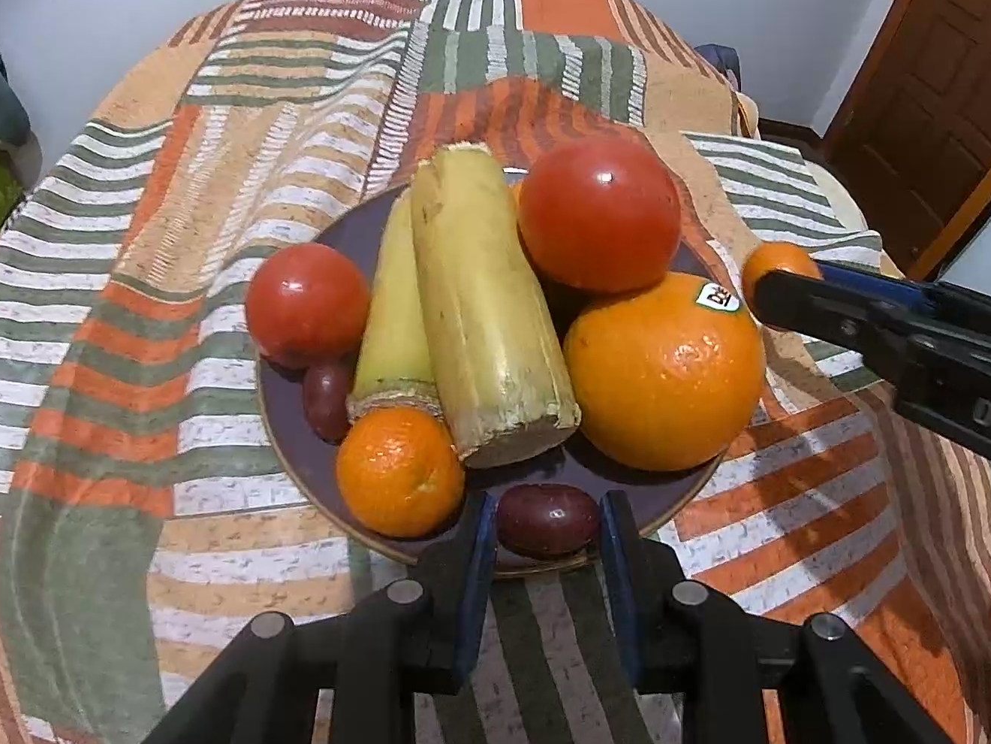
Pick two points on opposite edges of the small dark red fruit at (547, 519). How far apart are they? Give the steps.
Real size ~ 2.0 cm
Edges: (547, 483), (547, 558)
Size in pixels = 558 - 483 = 75 px
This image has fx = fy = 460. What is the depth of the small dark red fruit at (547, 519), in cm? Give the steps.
Depth = focal length * real size / size in pixels = 460 * 2.0 / 75 = 12.3 cm
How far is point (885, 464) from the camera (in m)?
0.175
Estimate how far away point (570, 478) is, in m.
0.156
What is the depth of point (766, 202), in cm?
27.2
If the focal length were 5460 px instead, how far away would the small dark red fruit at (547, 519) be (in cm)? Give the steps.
Depth = focal length * real size / size in pixels = 5460 * 2.0 / 75 = 145.6 cm
